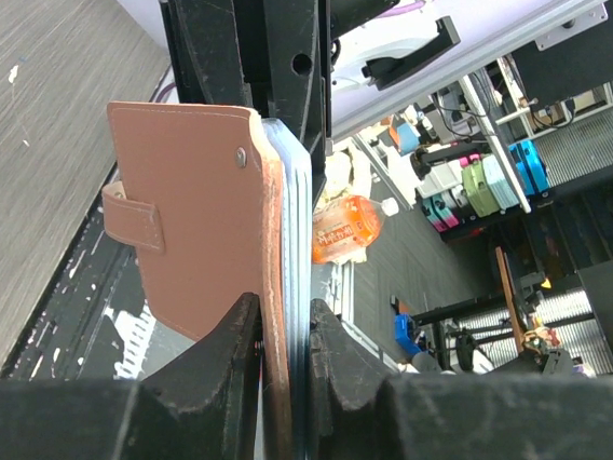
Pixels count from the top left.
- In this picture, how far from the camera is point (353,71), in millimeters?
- ~531 mm.
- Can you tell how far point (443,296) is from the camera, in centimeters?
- ~462.4 cm.
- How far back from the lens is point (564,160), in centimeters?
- ~491.4 cm.
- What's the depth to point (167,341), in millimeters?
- ~578 mm.
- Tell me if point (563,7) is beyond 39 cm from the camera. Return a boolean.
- True
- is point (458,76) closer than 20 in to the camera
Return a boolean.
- False
